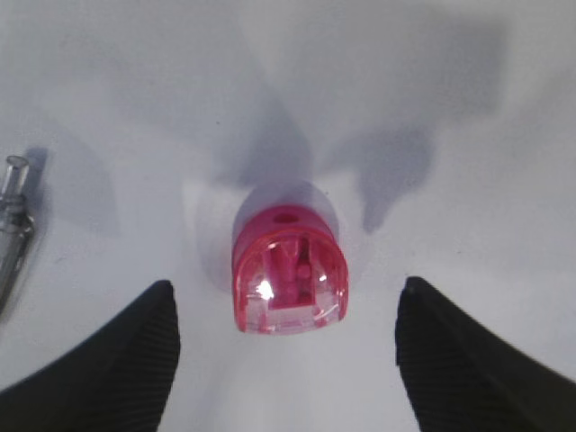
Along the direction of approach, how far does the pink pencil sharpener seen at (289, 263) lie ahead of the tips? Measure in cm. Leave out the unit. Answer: 1.5
